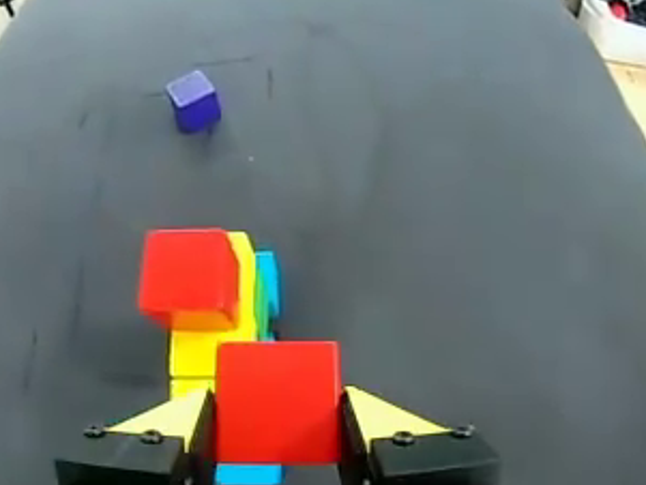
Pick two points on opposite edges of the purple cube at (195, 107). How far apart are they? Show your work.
Actual size ~ 4.3 cm
Edge pixels: (186, 75), (202, 129)
Size in pixels = sqrt((202 - 186)**2 + (129 - 75)**2) = 56 px
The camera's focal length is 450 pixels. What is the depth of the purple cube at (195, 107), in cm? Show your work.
Depth = focal length * actual size / size in pixels = 450 * 4.3 / 56 = 34.6 cm
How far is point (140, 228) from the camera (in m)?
0.302
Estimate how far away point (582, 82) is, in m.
0.342
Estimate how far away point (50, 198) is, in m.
0.323
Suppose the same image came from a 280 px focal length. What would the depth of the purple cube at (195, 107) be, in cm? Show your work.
Depth = focal length * actual size / size in pixels = 280 * 4.3 / 56 = 21.5 cm
